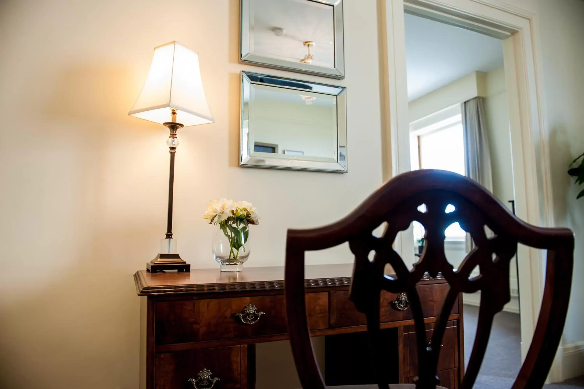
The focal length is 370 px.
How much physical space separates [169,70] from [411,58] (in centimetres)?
361

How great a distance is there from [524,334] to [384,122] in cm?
176

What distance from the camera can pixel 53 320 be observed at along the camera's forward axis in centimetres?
141

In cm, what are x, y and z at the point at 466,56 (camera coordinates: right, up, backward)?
(200, 158, -428)

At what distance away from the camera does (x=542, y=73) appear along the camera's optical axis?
2615 mm

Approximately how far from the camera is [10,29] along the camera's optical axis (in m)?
1.46

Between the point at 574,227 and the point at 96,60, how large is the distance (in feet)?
10.1

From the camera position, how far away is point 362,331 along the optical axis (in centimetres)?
131

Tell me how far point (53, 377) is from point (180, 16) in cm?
158

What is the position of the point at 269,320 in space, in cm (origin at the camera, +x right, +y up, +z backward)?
(-7, -40, -118)

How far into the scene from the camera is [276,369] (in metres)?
1.78

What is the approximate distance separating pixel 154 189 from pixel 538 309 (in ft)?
8.31

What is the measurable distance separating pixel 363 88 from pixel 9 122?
5.37 feet

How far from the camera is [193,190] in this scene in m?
1.66

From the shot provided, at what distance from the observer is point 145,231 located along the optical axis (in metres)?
1.57

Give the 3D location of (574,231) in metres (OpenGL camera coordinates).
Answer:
(1.95, -0.26, -2.57)

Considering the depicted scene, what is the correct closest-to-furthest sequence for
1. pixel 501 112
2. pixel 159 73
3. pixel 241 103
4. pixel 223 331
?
pixel 223 331 → pixel 159 73 → pixel 241 103 → pixel 501 112

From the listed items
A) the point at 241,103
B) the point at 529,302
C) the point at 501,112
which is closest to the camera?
the point at 241,103

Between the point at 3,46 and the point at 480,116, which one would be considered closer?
the point at 3,46

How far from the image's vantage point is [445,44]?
396 centimetres

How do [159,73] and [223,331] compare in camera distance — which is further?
[159,73]

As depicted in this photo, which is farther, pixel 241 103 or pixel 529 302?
pixel 529 302

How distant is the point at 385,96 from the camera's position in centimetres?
210
